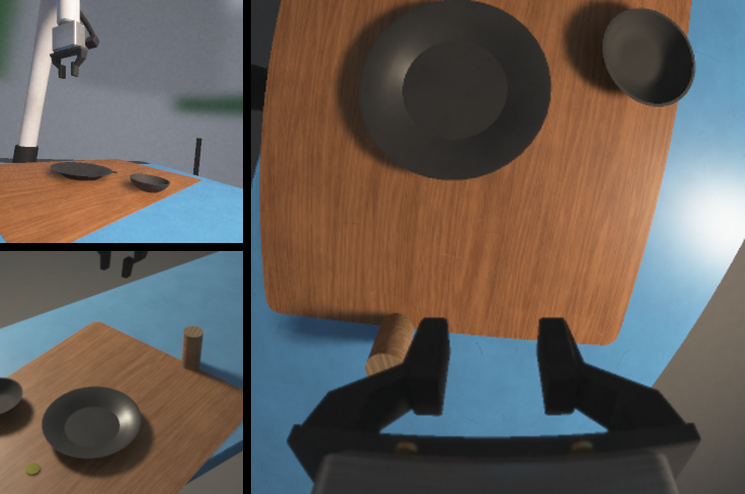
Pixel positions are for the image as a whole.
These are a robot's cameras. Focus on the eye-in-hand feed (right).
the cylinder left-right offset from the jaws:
left: 9.0 centimeters
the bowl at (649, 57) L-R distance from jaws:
right: 14.6 centimeters
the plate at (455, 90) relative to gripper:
left: 3.2 centimeters, up: 7.9 centimeters, forward: 23.2 centimeters
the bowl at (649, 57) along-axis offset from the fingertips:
25.3 centimeters
